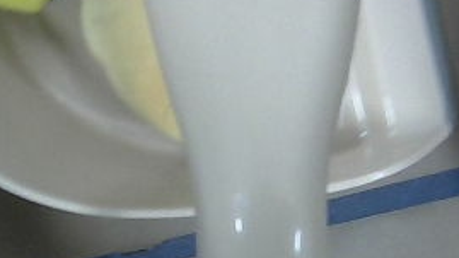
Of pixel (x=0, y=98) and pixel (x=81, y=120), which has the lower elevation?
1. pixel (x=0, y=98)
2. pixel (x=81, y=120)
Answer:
2.
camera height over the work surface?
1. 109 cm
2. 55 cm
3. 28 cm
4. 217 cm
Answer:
3.
